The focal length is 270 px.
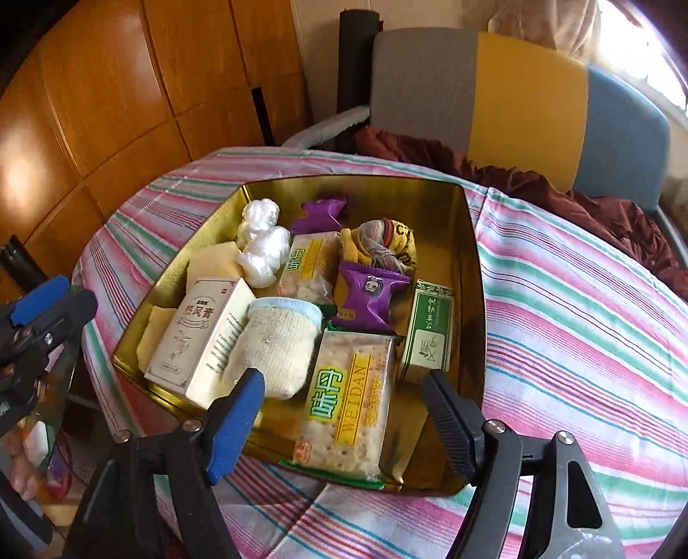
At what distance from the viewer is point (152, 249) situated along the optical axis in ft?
1.156

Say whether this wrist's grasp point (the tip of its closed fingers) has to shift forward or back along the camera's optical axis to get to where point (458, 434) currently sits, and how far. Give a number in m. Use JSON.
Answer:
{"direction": "back", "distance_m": 0.057}

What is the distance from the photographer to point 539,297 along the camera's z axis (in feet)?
0.675

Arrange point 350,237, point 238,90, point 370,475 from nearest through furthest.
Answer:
1. point 370,475
2. point 350,237
3. point 238,90

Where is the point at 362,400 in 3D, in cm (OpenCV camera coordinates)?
(1.2, 5.7, 14.6)

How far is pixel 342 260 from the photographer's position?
0.214 metres

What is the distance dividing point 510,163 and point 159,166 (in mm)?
1162

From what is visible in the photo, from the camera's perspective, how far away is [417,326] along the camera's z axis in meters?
0.167

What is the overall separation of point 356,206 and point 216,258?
0.561ft

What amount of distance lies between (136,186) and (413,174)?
0.851 metres

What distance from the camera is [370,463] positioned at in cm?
12.5

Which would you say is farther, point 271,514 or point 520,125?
point 520,125

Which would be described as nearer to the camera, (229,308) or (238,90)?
(229,308)

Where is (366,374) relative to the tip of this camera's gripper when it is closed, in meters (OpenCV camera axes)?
(0.013, 0.008, 0.027)

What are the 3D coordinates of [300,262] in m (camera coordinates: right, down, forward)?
(-0.037, -0.034, 0.230)

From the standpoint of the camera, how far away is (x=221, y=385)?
15.5 cm

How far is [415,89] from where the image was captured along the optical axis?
0.644m

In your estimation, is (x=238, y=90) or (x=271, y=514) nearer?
(x=271, y=514)

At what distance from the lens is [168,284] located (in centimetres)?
22.2

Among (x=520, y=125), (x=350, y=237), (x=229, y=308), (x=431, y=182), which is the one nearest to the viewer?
(x=229, y=308)

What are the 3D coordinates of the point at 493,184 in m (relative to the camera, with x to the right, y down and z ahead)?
(0.242, -0.188, 0.344)

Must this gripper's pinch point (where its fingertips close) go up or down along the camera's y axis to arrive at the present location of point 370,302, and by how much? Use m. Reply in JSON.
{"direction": "up", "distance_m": 0.035}

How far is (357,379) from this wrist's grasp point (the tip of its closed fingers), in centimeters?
2.9

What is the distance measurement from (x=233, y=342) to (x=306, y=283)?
0.250ft

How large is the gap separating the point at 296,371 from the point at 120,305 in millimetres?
320

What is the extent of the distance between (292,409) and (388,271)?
0.127m

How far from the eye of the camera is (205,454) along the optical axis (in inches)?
2.40
